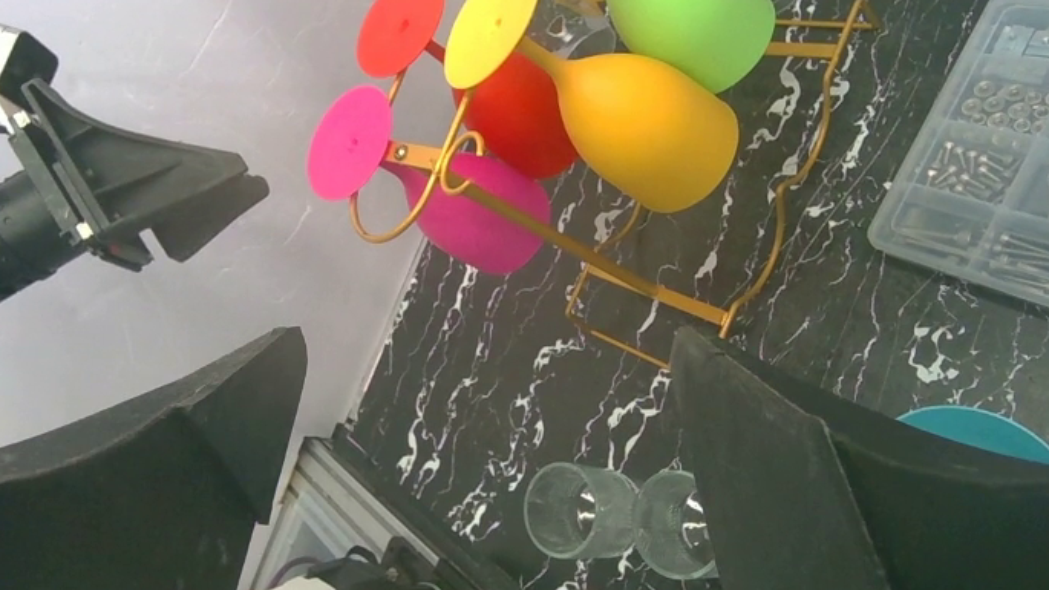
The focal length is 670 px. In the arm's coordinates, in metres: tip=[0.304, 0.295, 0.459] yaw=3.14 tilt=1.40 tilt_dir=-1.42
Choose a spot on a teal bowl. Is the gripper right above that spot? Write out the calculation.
Teal bowl: at (970, 425)
Where the gripper would land: (905, 495)
Error right in the image ≈ 0.064 m
Error up in the image ≈ 0.013 m
Image right, in the arm's axes = (cos(yaw), sin(yaw)) = (cos(3.14), sin(3.14)) = (-1.000, 0.002)
Image up, in the arm's axes = (-sin(yaw), cos(yaw)) = (-0.002, -1.000)
Move = error right * image right + error up * image up = 0.064 * (-1.000, 0.002) + 0.013 * (-0.002, -1.000) = (-0.064, -0.013) m
Target = tip + move = (0.304, 0.295) + (-0.064, -0.013) = (0.240, 0.282) m
Length of the move = sqrt((-0.064)^2 + (-0.013)^2) = 0.065 m
Lined up (within 0.02 m)? 0.065 >= 0.02, so no
